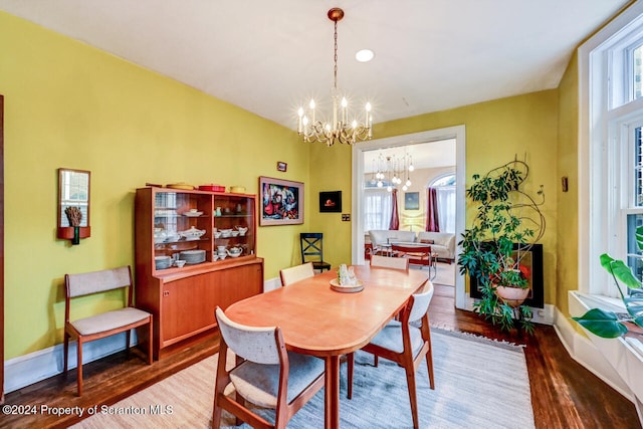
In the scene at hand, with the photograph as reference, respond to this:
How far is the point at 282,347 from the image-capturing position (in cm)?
112

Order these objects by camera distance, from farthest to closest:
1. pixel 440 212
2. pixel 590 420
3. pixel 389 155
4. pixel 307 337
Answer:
pixel 440 212 > pixel 389 155 > pixel 590 420 > pixel 307 337

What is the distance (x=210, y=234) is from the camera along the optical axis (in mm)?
2949

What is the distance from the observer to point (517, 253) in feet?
10.2

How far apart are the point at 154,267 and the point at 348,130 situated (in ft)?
6.98

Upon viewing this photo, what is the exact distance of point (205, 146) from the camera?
127 inches

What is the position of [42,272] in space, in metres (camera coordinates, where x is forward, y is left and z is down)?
(2.08, 2.16, 0.45)

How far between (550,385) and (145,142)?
13.3 feet

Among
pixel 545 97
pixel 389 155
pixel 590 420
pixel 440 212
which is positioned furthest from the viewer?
pixel 440 212

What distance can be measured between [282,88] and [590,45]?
276 centimetres

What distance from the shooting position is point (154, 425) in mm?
1644

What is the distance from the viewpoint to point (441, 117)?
368 cm

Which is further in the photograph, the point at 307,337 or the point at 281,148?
the point at 281,148

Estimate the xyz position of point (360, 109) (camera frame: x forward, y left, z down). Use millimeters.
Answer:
(3664, -529, -1443)

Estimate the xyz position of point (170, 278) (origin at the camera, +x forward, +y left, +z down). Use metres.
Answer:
(2.43, 1.37, 0.58)

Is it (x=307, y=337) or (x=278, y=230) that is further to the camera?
(x=278, y=230)

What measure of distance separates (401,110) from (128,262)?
368cm

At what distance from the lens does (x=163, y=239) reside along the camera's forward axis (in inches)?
105

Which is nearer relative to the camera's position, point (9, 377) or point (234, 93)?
point (9, 377)

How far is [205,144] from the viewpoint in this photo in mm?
3225

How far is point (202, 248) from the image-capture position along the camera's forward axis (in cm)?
300

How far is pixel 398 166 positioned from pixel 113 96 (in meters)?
6.72

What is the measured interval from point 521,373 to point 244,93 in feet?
12.7
